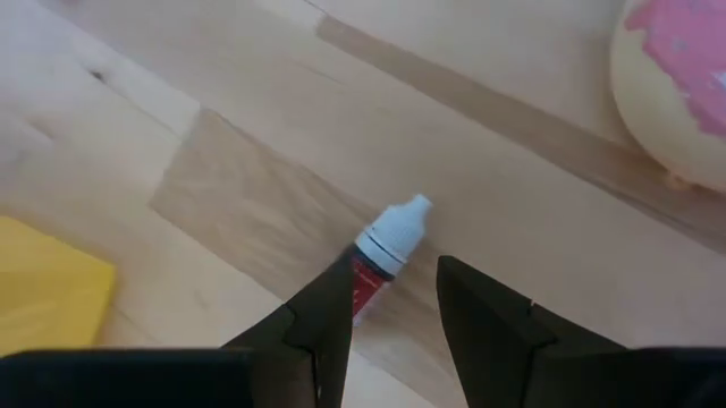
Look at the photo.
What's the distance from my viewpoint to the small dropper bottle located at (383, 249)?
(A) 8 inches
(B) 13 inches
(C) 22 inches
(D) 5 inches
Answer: (D)
